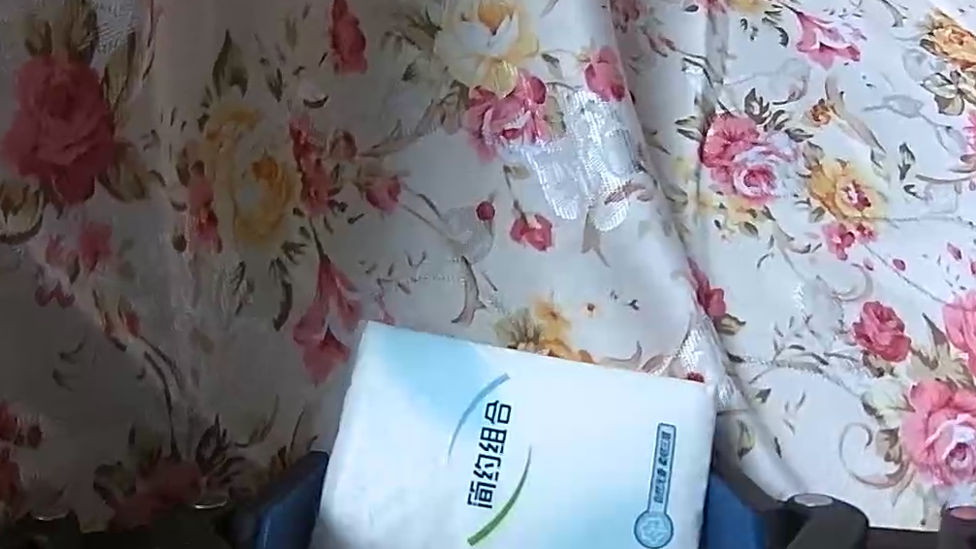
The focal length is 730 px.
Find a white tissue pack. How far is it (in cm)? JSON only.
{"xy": [494, 480], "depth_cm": 11.2}
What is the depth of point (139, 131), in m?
0.105
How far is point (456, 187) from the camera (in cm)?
16.3
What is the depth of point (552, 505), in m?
0.110
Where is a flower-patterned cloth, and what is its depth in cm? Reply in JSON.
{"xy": [176, 25], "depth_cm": 10.9}
